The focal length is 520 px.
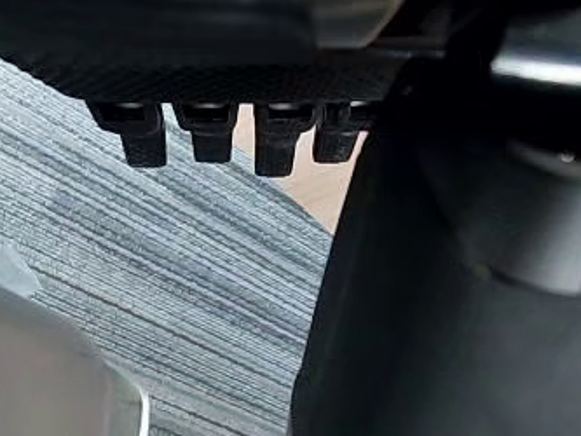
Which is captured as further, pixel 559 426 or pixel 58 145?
pixel 58 145

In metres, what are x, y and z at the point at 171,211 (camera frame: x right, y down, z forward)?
(-0.121, -0.007, 0.516)

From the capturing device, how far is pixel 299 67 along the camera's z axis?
6.6cm

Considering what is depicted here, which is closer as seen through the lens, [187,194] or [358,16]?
[358,16]

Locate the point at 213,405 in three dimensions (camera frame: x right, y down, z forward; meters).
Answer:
(-0.076, 0.184, 0.493)

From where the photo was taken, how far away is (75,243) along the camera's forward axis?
457 mm

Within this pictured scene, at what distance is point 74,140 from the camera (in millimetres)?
478

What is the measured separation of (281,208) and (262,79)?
0.516 m

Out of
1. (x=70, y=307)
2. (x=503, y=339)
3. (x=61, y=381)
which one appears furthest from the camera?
(x=70, y=307)

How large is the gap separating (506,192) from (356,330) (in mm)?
20

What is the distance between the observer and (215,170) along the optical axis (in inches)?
21.75

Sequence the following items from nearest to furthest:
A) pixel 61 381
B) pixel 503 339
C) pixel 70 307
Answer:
pixel 503 339 < pixel 61 381 < pixel 70 307

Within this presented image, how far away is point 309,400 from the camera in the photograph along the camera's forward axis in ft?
0.204

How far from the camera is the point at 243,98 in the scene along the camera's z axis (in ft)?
0.258

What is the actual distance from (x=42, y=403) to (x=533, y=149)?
110 mm

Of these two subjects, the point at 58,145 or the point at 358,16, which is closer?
the point at 358,16

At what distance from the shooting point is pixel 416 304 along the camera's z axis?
0.160 feet

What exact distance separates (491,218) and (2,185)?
475mm

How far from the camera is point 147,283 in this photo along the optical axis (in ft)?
1.591

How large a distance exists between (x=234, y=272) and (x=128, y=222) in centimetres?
12.2

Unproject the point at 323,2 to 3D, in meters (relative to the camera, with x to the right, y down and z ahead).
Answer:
(0.003, -0.019, 0.049)

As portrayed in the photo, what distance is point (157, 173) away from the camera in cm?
51.7

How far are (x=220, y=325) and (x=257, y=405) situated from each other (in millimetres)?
91
